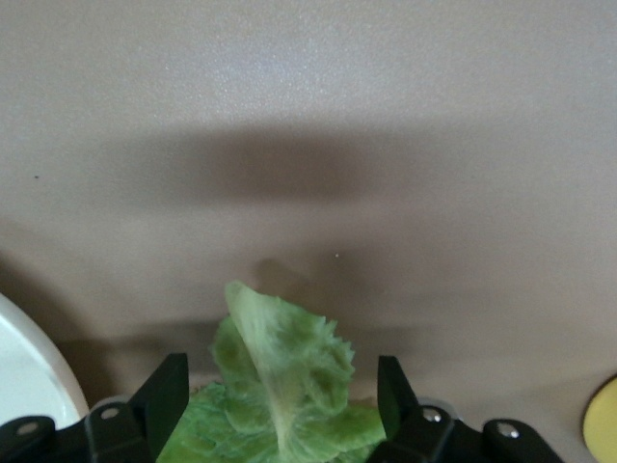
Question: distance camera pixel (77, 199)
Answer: about 0.153 metres

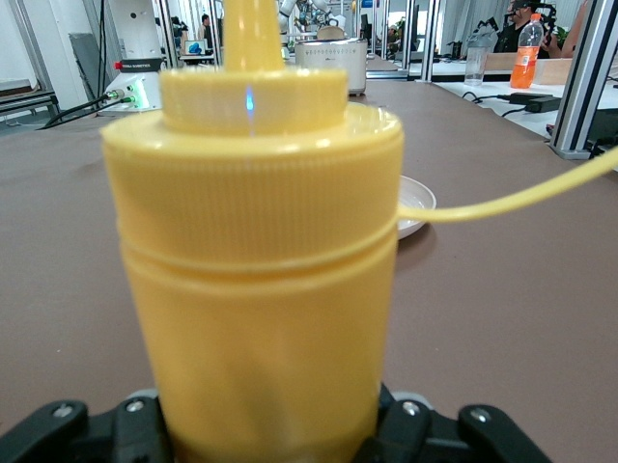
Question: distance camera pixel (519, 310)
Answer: about 0.275 metres

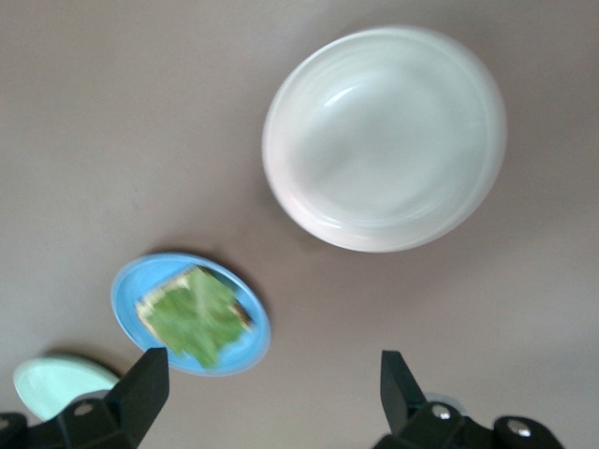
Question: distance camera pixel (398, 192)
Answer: about 0.349 metres

